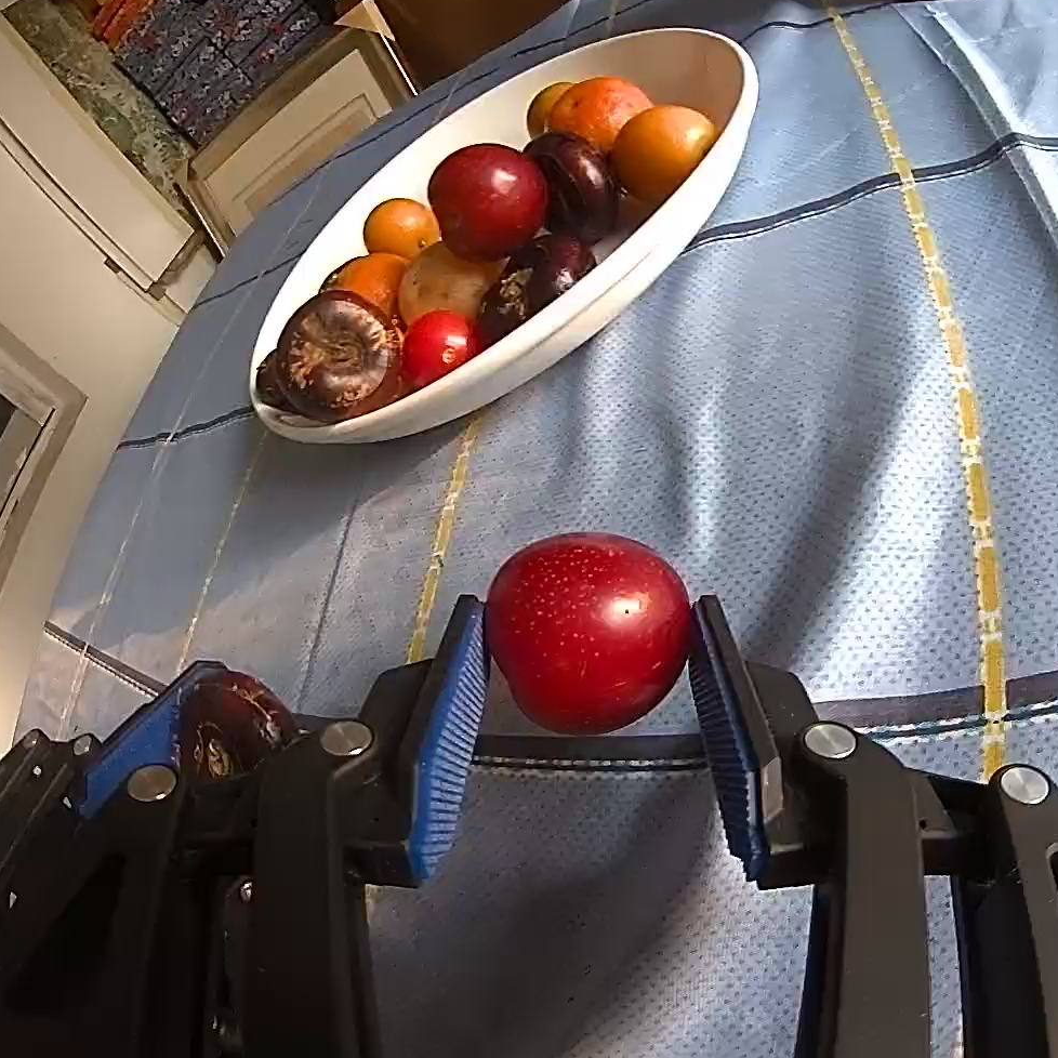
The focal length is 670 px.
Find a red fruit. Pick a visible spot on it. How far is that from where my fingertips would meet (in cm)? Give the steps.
Where the fingertips would meet: pixel (597, 630), depth: about 12.9 cm
Red fruit: pixel (590, 630), depth: about 10.8 cm
Forward = object depth - fingertip depth = 10.8 - 12.9 = -2.1 cm
Right of the fingertips: about -0.1 cm
Down from the fingertips: about -0.6 cm
Distance = sqrt(forward^2 + right^2 + down^2) = sqrt((-2.1)^2 + (-0.1)^2 + (-0.6)^2) = 2.2 cm
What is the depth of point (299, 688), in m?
0.205
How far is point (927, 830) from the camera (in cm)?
6.3
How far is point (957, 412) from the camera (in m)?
0.141
